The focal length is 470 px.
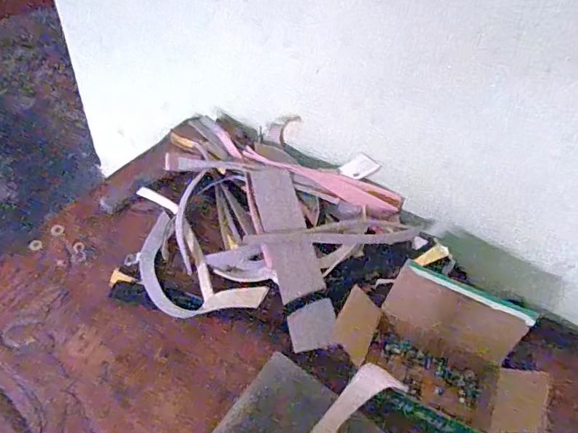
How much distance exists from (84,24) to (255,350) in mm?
600

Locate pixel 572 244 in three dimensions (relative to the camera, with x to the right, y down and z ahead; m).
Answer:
(0.299, 0.029, 0.522)

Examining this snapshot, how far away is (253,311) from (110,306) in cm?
15.2

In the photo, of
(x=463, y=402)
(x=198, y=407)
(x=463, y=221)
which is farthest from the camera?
(x=463, y=221)

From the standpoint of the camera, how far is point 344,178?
1.861 feet

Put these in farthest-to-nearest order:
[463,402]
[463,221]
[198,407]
[463,221] → [463,402] → [198,407]

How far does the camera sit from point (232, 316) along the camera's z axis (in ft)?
1.56

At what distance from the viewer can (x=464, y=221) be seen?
545 millimetres

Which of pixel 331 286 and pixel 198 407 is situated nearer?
pixel 198 407

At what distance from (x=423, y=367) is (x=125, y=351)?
297 mm

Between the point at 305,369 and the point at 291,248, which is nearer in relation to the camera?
the point at 305,369

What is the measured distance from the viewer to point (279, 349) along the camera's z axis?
0.46 meters

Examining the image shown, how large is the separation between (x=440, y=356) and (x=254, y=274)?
202 mm

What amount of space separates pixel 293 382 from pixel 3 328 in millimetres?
293

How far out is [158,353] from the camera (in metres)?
0.46

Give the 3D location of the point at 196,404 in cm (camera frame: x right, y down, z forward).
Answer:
(-8.5, 17.1, 43.0)

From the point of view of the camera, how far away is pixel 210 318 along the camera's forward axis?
477mm

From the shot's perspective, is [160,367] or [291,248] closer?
[160,367]

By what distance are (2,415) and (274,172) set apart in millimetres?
361

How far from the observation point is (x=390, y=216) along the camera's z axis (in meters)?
0.57

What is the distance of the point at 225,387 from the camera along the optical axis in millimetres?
440

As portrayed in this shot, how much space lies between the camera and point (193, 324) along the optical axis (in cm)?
47.3

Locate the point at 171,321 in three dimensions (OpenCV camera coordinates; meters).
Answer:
(-0.121, 0.108, 0.476)
